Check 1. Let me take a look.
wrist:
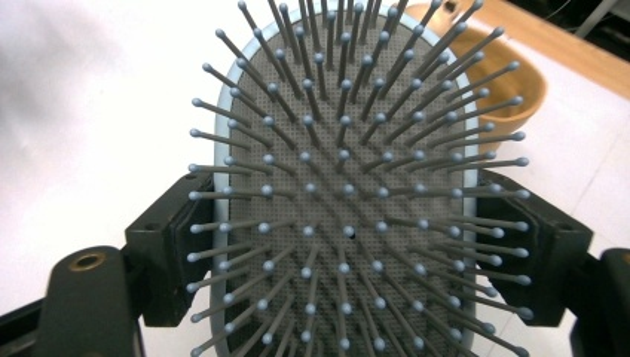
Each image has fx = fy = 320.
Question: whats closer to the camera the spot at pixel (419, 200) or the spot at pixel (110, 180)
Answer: spot at pixel (419, 200)

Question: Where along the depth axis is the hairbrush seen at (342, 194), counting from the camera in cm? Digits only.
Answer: 8.2

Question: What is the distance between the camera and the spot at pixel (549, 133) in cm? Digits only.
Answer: 25.6

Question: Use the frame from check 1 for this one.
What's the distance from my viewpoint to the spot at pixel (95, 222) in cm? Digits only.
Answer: 19.0

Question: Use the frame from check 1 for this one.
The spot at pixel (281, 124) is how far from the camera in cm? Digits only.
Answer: 8.0

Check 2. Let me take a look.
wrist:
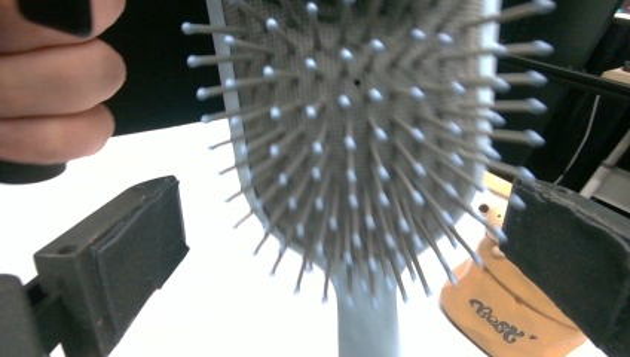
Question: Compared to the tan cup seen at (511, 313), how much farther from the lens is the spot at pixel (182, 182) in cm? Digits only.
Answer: 14.1

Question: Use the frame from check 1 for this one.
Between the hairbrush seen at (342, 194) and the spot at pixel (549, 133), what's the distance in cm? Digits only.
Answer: 25.4

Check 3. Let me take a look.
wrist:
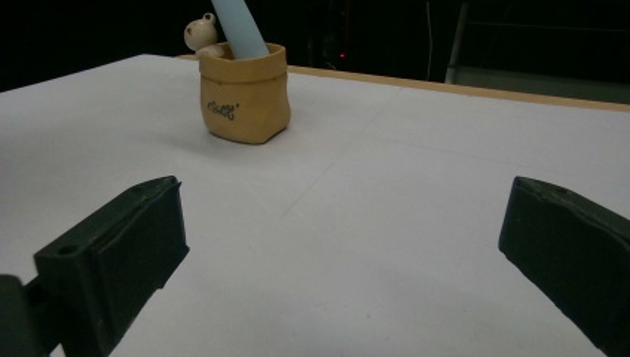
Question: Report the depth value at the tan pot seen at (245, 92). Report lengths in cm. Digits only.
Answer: 27.1

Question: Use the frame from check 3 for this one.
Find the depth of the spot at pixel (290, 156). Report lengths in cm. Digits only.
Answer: 27.9

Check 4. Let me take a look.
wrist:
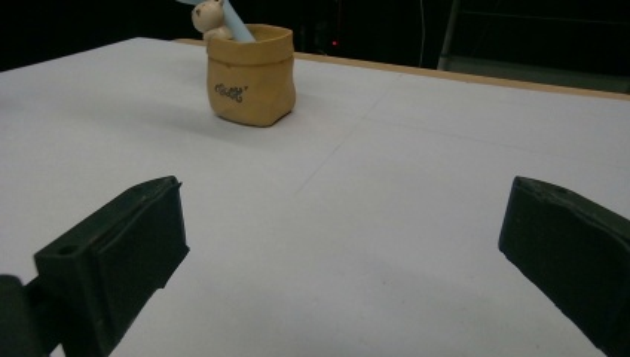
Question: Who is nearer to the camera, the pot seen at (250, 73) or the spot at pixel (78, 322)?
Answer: spot at pixel (78, 322)

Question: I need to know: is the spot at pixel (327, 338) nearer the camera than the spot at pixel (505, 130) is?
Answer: Yep

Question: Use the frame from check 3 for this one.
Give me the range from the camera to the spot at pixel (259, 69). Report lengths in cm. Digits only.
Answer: 26.5

